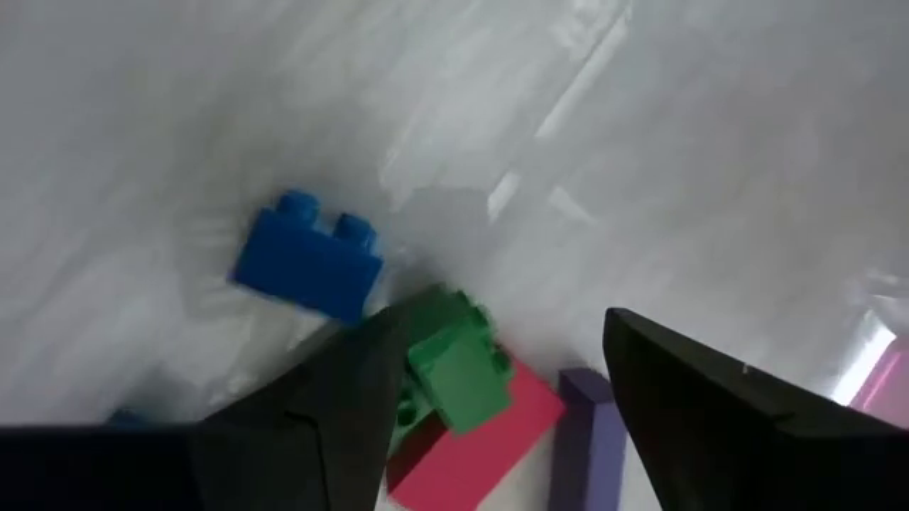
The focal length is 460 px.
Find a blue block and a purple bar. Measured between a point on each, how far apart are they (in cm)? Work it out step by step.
Blue block: at (310, 267), depth ≈ 10.7 cm
Purple bar: at (588, 456), depth ≈ 15.7 cm
Difference in the image plane ≈ 10.4 cm
Depth difference = 15.7 − 10.7 = 5.0 cm
Straight-line distance = √(difference in the image plane² + depth difference²) = √(10.4² + 5.0²) = 11.5 cm
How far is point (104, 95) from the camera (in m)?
0.12
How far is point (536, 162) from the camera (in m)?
0.15
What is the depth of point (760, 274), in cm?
18.7
